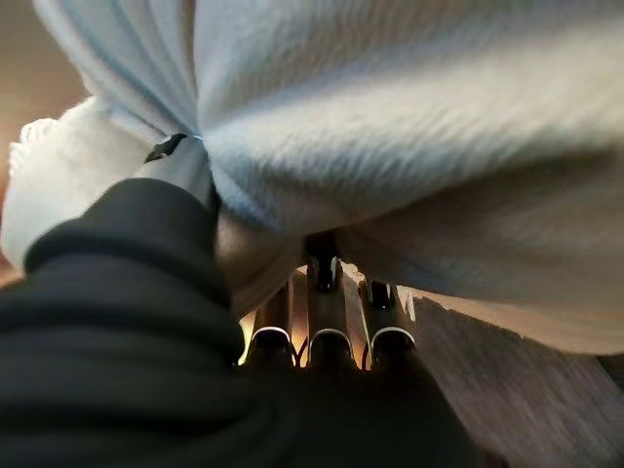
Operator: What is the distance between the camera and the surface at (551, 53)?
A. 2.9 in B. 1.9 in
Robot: B.
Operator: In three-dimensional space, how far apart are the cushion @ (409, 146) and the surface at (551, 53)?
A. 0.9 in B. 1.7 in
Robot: A.
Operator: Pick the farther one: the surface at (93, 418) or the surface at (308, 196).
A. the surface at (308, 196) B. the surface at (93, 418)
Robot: A.
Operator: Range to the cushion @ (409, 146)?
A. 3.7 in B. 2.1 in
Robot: B.
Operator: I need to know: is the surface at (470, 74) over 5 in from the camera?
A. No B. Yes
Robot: A.
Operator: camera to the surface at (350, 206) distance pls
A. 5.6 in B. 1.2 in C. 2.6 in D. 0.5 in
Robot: C.
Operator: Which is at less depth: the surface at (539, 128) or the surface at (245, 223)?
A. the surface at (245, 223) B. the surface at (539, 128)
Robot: B.
